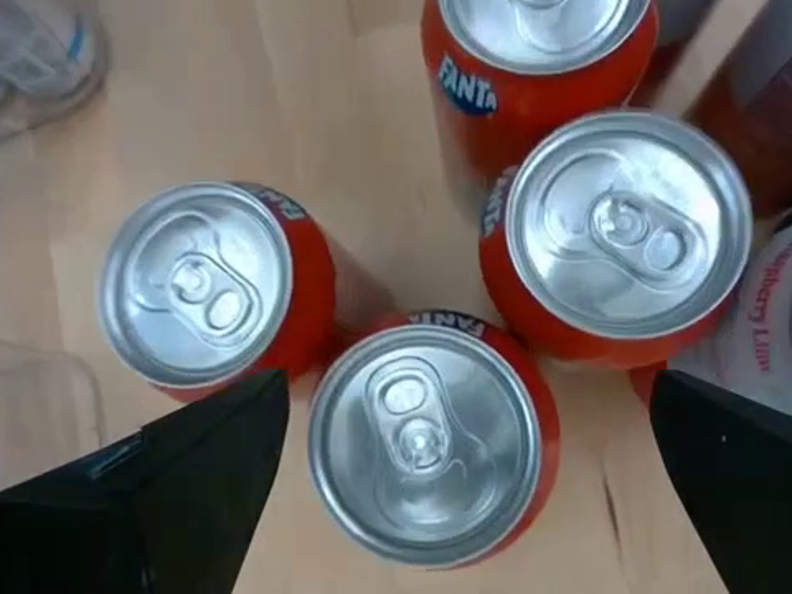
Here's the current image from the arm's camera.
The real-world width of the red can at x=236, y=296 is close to 0.061 m.
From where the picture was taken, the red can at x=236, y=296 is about 0.134 m away.
